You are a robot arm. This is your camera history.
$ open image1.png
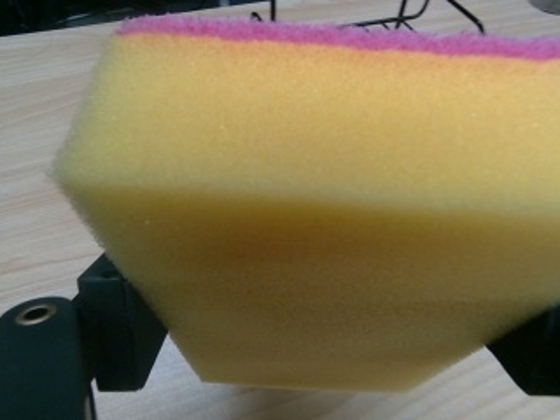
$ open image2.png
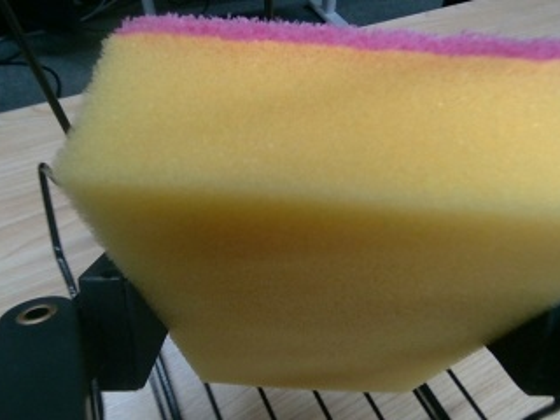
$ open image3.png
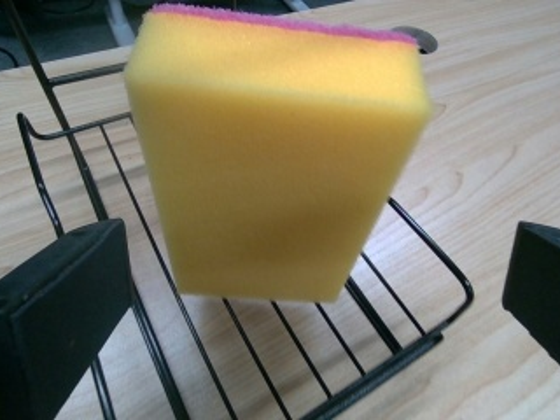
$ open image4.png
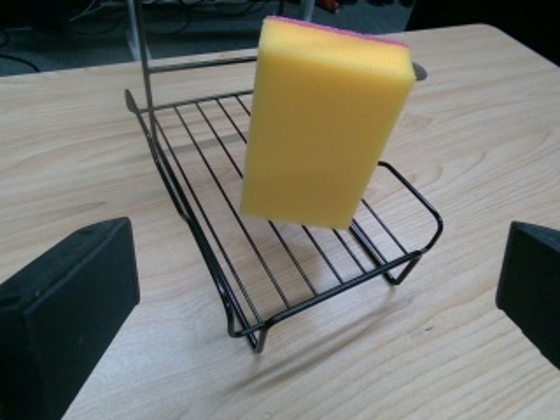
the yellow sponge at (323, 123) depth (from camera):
180 mm
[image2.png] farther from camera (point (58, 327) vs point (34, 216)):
point (34, 216)
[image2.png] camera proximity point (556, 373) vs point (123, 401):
point (556, 373)
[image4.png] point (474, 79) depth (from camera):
477 mm
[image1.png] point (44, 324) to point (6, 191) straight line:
203 mm
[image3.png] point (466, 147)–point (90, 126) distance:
263 mm
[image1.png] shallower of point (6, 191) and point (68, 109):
point (6, 191)
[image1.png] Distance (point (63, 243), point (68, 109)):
116 mm
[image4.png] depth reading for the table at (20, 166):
278 mm
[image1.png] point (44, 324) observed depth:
61 mm
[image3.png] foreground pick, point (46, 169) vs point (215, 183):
point (215, 183)
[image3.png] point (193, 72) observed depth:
81 mm
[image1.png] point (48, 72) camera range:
292 mm
